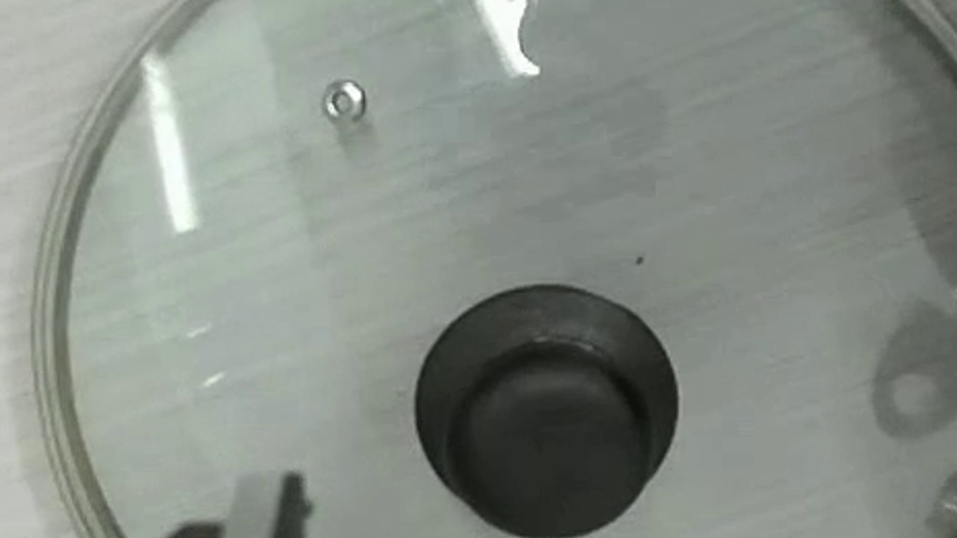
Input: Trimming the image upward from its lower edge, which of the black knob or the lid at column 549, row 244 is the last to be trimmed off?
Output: the lid
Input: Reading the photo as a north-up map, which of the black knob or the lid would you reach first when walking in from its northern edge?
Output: the lid
